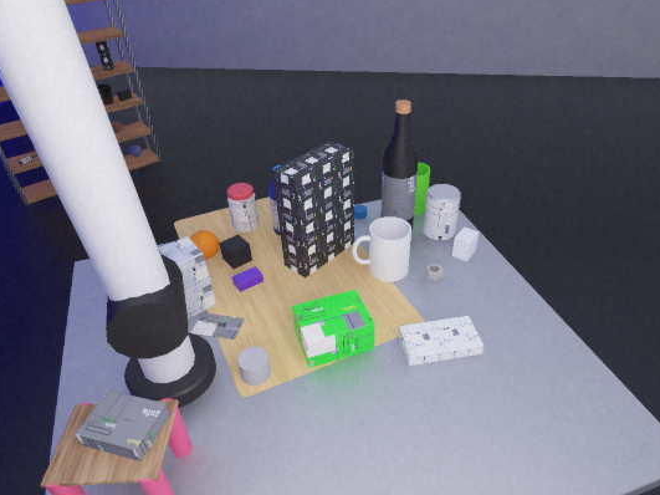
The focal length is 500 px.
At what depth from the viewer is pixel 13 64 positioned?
0.501m

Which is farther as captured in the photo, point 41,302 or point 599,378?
point 41,302

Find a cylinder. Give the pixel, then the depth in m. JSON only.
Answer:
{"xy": [254, 366], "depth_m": 0.819}

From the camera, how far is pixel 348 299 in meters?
0.897

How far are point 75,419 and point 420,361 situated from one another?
0.524m

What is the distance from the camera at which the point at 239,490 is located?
0.700 meters

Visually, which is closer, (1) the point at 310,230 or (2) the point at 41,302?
(1) the point at 310,230

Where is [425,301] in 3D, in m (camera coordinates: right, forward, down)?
(0.189, 0.979, 0.106)

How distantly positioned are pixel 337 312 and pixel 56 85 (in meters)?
0.530

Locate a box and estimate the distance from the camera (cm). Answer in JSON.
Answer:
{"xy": [316, 207], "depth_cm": 97.9}

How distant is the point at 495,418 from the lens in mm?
767

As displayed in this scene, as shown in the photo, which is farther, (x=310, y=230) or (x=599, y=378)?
(x=310, y=230)

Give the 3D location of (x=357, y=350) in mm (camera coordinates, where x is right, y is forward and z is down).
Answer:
(48, 874, 179)

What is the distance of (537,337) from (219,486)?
589 millimetres

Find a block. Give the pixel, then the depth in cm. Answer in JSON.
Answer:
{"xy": [247, 279], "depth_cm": 101.9}

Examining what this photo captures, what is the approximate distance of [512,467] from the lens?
70.4 centimetres

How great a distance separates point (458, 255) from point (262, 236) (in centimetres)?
44.4

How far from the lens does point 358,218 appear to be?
1.209m

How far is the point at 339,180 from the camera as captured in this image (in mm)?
1002

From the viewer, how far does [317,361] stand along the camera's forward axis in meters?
0.857
